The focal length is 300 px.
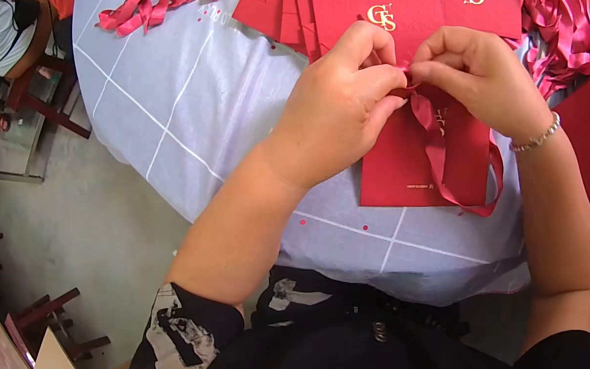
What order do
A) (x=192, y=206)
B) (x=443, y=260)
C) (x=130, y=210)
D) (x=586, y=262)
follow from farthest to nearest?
(x=130, y=210) > (x=192, y=206) > (x=443, y=260) > (x=586, y=262)

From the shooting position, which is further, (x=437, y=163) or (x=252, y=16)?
(x=252, y=16)

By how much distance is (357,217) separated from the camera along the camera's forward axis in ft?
1.012

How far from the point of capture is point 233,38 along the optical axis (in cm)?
33.8

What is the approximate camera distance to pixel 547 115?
0.175 metres

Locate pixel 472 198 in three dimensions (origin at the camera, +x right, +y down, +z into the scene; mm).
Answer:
(192, 19, 288)

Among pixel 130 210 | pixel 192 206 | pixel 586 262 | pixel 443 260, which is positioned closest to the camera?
pixel 586 262

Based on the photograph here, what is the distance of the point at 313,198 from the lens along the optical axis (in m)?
0.314

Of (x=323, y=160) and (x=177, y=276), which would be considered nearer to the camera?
(x=323, y=160)

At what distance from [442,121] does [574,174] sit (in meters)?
0.144

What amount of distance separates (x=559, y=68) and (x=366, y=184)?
1.015 feet

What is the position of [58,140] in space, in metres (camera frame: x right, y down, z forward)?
(-1.596, -0.250, 1.551)

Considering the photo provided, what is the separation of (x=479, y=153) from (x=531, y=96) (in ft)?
0.360

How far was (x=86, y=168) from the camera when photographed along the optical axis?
1.430 m

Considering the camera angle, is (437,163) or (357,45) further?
(437,163)

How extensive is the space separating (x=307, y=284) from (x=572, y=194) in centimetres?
44.6

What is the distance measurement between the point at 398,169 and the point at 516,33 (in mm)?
242

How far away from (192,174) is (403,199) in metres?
0.235

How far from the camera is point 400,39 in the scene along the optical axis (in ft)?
0.907

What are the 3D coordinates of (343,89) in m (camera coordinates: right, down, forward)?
(0.031, -0.061, 0.187)

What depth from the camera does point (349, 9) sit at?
0.901 feet

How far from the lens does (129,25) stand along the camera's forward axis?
366 millimetres

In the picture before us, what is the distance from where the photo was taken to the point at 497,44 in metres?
0.175
